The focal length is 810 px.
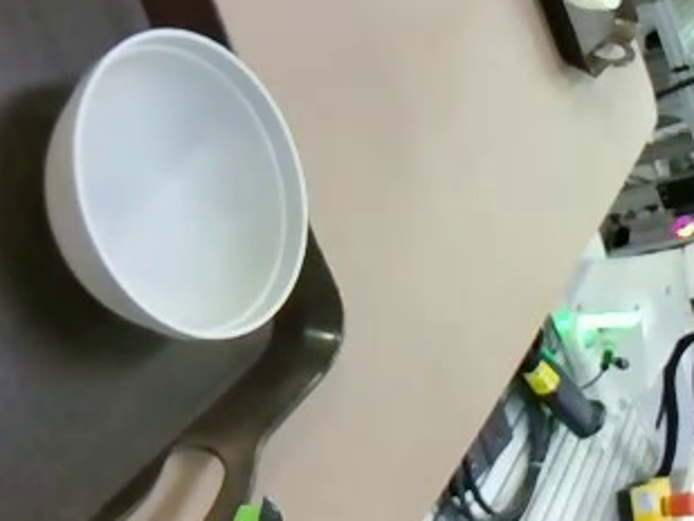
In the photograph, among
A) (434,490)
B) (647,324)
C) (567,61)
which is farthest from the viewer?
(647,324)

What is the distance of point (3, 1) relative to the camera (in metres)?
0.28

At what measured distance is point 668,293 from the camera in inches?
37.75

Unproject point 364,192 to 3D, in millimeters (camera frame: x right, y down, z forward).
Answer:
(10, -39, 462)

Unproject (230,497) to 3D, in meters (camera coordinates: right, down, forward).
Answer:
(-0.046, 0.090, 0.302)

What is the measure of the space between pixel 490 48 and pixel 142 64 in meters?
0.41

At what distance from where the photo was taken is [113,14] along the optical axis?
325 millimetres

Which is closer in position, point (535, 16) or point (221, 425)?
point (221, 425)

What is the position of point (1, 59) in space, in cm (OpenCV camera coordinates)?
(-13.0, -7.1, 27.8)

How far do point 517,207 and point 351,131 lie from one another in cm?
21.0

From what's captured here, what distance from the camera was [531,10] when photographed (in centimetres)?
72.6

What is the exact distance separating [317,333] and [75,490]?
5.52 inches

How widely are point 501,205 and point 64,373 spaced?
1.305 feet

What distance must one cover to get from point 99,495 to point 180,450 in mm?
46

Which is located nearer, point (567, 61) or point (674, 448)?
point (567, 61)

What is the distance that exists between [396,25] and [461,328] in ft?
0.67

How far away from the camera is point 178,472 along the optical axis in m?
0.32

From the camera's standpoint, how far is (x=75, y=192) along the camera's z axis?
0.791ft

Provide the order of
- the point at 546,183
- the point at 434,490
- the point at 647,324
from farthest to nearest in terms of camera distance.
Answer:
the point at 647,324
the point at 546,183
the point at 434,490

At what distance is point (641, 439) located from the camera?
1154 millimetres

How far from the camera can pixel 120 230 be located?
300 mm

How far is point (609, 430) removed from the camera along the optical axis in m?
1.06

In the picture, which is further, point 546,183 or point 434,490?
point 546,183
